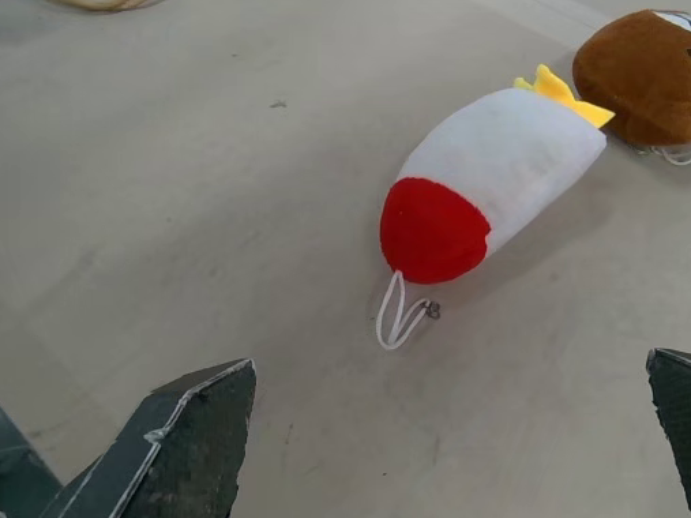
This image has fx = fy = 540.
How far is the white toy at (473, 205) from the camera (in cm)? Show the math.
True span ≈ 5.6 cm
Opposite edges: (416, 147), (508, 241)
Span in the image = sqrt((508 - 416)^2 + (241 - 147)^2) = 132 px
Distance from the camera = focal length * true span / span in the image = 540 * 5.6 / 132 = 22.9 cm
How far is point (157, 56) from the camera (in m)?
0.293
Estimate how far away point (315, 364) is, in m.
0.199
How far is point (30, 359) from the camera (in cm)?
19.4
